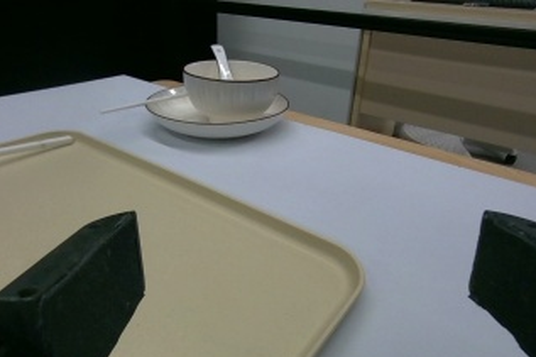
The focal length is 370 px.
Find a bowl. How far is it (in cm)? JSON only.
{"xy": [237, 98], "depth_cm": 40.5}
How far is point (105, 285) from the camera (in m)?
0.073
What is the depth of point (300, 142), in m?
0.441
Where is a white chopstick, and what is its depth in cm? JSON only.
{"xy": [53, 142], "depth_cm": 38.4}
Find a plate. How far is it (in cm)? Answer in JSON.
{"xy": [239, 129], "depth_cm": 40.7}
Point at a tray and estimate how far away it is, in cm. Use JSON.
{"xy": [254, 285], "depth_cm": 23.0}
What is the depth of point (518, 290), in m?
0.086
